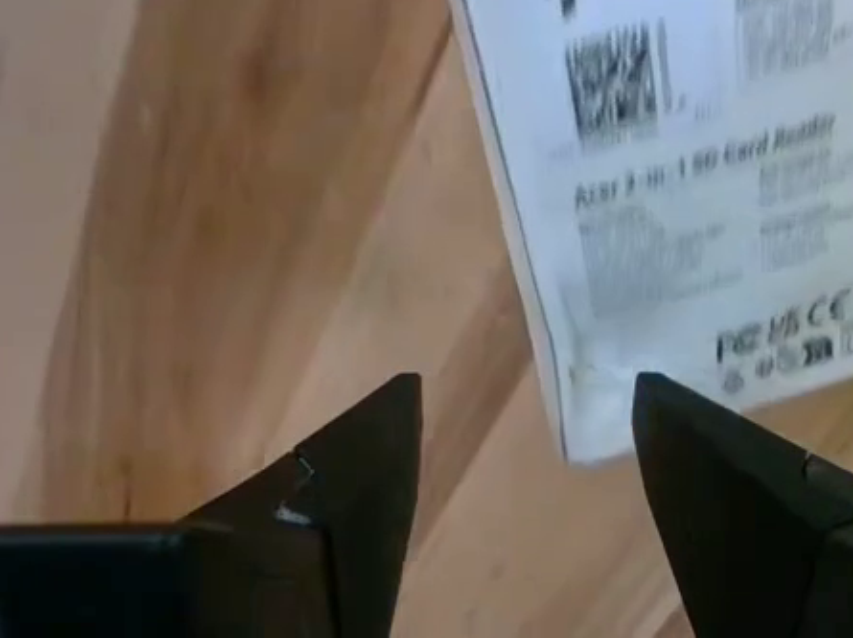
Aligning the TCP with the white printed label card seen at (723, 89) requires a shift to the right.
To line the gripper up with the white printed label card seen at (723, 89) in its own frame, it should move 1.1 in to the right and 2.1 in up.
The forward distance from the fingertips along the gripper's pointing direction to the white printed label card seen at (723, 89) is 0.3 in.
